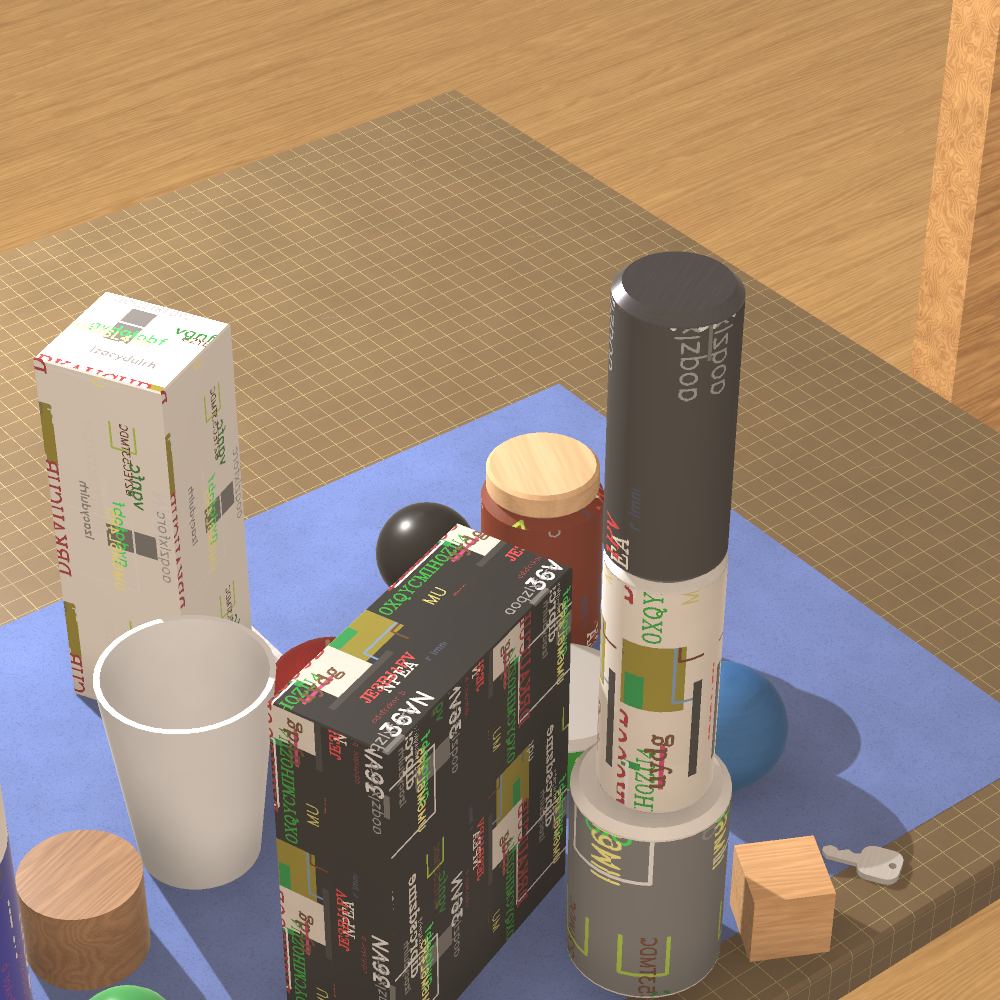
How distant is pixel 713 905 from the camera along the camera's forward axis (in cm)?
121.9

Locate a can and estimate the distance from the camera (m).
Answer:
(659, 687), 1.131 m

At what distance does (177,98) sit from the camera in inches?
150.83

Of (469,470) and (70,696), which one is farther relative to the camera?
(469,470)

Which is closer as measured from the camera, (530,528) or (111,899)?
(111,899)

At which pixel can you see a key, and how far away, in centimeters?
(869, 862), 130.7 centimeters

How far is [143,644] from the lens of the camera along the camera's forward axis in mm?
1282

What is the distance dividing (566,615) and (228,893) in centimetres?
23.5

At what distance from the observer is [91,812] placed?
1.339 m

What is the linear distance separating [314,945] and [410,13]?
3016mm

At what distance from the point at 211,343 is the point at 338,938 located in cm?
30.5

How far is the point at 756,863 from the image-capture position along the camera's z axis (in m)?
1.256

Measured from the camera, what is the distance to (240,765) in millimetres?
1248

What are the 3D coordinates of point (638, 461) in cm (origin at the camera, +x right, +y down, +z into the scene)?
(5.6, -1.6, 106.1)

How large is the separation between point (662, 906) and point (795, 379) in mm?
537

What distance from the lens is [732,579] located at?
149.2 centimetres

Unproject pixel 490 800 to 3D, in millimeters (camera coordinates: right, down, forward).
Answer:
(-4, 136, 1194)

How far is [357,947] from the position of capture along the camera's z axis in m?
1.172

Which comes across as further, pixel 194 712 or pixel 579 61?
pixel 579 61
